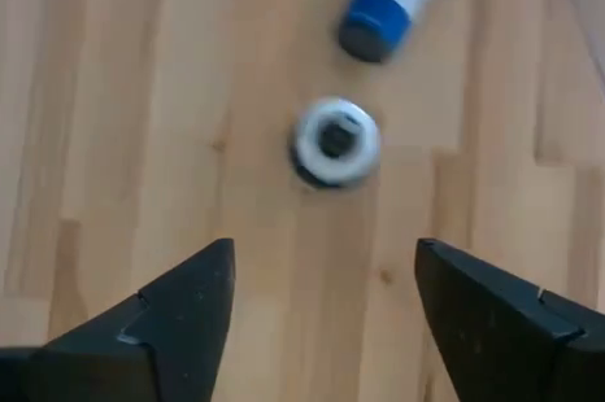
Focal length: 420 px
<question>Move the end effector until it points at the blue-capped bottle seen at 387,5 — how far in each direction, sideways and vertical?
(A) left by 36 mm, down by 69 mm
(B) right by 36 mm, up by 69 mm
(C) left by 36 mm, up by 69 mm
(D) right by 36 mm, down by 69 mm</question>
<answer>B</answer>
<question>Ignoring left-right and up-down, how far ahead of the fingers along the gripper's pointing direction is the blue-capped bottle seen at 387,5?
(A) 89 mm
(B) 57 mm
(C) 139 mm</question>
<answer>C</answer>
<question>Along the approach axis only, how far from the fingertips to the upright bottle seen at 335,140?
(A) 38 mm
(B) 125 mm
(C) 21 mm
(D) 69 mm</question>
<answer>B</answer>
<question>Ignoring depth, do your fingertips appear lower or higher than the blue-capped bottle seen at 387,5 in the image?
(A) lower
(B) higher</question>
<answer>A</answer>
